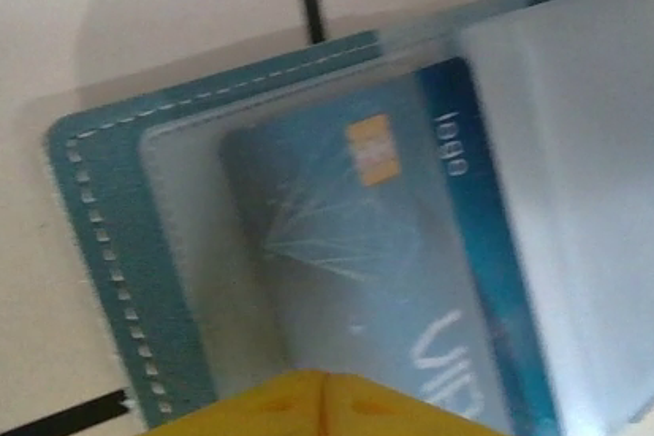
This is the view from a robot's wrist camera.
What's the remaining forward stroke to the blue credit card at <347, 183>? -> about 0.022 metres
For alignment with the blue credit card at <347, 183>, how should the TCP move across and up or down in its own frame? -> 0.004 metres right and 0.026 metres up
